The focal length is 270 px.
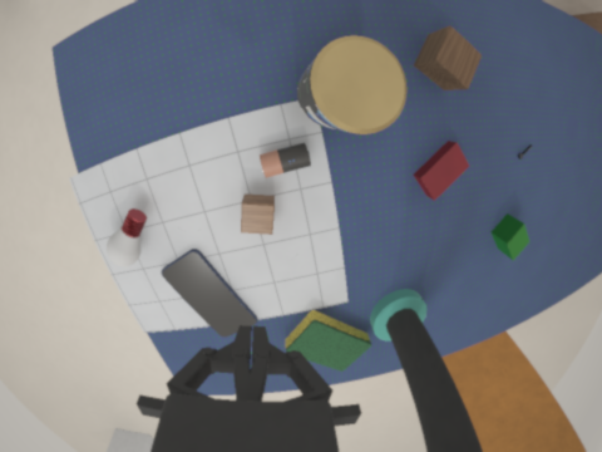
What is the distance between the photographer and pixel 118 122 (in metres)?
0.257

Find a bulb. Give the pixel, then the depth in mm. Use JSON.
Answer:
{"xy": [127, 240], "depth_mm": 274}

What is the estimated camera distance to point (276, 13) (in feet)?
0.768

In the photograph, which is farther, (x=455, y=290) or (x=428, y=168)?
(x=455, y=290)

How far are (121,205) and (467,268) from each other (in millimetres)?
516

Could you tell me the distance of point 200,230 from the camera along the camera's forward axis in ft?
1.045

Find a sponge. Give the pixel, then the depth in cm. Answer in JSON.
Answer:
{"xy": [327, 342], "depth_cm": 37.5}

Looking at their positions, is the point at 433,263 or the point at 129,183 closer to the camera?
the point at 129,183

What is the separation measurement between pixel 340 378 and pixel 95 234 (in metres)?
0.481

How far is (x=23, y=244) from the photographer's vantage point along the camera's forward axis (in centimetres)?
107.1

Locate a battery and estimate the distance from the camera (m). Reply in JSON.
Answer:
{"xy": [285, 160], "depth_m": 0.272}

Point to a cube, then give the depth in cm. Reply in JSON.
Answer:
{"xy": [257, 214], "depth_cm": 28.2}

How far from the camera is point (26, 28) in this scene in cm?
61.4

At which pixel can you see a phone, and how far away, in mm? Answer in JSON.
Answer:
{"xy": [208, 293], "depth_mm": 345}

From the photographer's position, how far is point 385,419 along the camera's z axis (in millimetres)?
2045

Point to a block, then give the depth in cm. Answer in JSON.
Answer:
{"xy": [442, 170], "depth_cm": 30.0}

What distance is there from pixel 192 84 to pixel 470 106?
345 mm

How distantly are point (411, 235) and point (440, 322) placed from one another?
20.1 centimetres

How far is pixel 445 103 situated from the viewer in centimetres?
28.9

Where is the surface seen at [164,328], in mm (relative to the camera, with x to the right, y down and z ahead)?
(-211, 164, 376)

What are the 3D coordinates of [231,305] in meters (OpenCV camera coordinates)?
(-0.094, 0.110, 0.357)

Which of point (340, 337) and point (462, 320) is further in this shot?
point (462, 320)

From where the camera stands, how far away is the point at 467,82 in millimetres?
233
